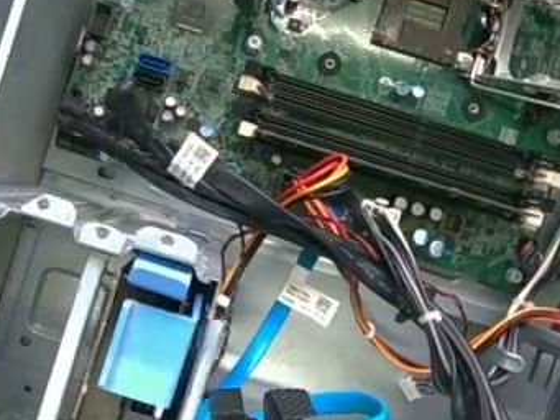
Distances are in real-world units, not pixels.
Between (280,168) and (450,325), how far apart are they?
0.107 metres

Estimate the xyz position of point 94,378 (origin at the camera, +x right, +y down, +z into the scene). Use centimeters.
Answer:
(-5.3, 4.8, 18.6)

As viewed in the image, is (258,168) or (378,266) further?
(258,168)

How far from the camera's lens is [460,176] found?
32.4 centimetres

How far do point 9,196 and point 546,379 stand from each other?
9.07 inches

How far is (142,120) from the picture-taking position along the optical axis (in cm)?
25.8

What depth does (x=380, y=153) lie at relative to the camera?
12.56 inches

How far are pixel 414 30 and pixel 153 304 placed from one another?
0.687 ft

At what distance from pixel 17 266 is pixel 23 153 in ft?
0.260

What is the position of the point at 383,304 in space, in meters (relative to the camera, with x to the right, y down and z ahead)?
(0.052, 0.048, 0.345)

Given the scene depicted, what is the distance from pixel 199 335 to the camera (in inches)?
7.65

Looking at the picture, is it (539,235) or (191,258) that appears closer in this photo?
(191,258)

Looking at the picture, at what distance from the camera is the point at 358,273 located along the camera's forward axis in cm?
27.0

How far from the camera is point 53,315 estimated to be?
12.99 inches

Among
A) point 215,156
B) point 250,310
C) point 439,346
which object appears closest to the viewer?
point 215,156

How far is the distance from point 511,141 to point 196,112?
0.158 metres

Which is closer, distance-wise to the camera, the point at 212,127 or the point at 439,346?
the point at 439,346

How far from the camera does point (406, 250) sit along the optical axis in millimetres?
278

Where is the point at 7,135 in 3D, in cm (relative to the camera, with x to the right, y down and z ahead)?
(-10.3, -2.8, 23.7)

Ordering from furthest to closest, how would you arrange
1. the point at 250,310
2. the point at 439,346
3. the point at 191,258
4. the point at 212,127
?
the point at 250,310 → the point at 212,127 → the point at 439,346 → the point at 191,258

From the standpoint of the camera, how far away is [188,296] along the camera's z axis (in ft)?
0.618

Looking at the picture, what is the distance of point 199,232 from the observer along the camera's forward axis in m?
0.327

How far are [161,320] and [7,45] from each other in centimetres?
8.7
